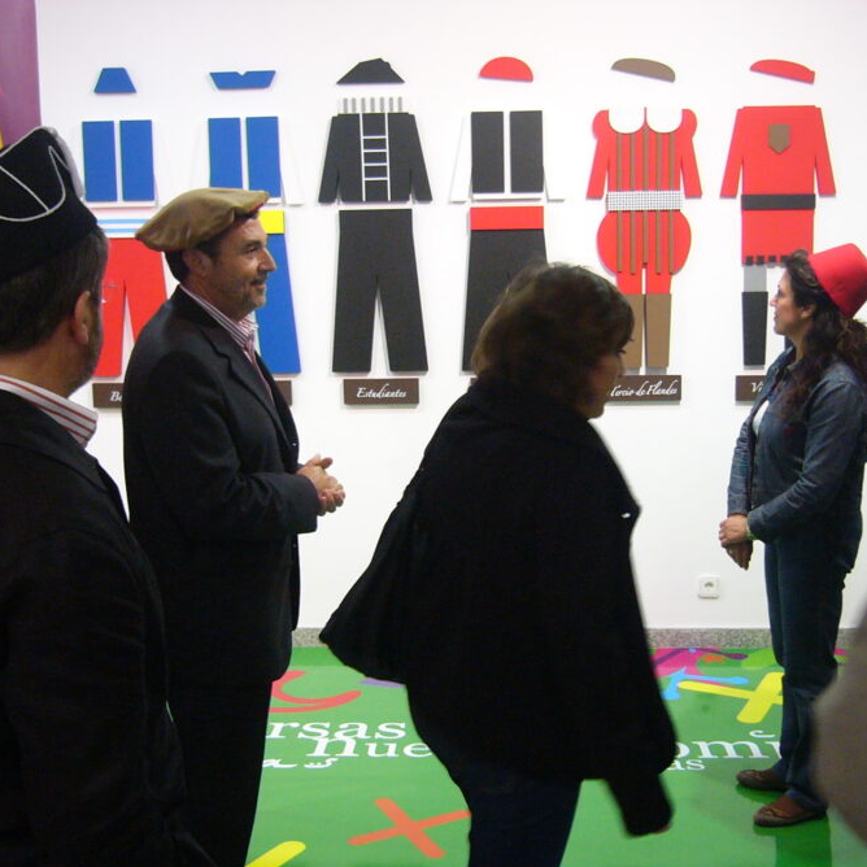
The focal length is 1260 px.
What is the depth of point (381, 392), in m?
5.024
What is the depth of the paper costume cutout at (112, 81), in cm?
500.2
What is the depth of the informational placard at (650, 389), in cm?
498.4
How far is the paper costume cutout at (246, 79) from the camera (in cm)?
486.0
